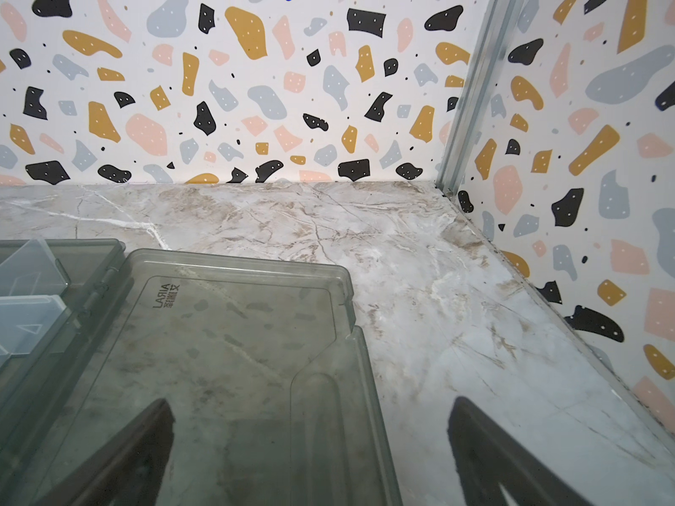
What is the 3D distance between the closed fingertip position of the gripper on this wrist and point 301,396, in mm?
113

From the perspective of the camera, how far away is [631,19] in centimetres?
28.3

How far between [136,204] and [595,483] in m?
0.502

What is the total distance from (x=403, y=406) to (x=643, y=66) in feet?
1.130

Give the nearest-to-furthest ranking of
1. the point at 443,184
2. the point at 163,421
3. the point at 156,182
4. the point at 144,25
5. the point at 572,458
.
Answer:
the point at 163,421
the point at 572,458
the point at 144,25
the point at 156,182
the point at 443,184

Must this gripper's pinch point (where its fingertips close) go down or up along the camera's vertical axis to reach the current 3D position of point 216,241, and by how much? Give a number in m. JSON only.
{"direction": "up", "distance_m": 0.063}

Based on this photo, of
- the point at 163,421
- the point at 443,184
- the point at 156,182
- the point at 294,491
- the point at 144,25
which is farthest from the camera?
the point at 443,184

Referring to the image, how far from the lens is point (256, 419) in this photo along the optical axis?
18.2 centimetres

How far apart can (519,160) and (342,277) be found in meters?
0.295

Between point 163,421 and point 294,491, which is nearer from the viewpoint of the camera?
point 163,421

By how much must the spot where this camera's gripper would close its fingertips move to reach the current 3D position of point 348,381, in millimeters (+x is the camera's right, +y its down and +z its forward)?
(16, 38, 116)

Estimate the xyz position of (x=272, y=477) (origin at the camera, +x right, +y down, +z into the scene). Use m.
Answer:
(-0.038, 0.120, 0.160)

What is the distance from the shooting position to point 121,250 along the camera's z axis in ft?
0.756

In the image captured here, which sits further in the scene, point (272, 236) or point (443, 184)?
point (443, 184)

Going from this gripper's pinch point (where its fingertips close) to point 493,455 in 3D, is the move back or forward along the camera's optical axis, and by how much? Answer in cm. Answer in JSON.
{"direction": "back", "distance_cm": 1.8}

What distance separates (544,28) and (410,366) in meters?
0.405

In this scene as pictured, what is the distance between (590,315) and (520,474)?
0.337 meters

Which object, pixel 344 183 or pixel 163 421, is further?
pixel 344 183

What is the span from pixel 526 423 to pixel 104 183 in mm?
603

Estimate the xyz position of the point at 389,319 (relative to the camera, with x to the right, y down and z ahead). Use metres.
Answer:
(0.044, 0.055, 0.259)

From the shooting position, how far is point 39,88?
355 millimetres

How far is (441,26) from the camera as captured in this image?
1.344 feet

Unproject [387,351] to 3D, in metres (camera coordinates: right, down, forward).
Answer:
(0.038, 0.074, 0.233)

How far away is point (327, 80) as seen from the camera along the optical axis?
1.376 ft

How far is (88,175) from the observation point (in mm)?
426

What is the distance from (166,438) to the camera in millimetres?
86

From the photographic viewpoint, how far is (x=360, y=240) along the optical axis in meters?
0.349
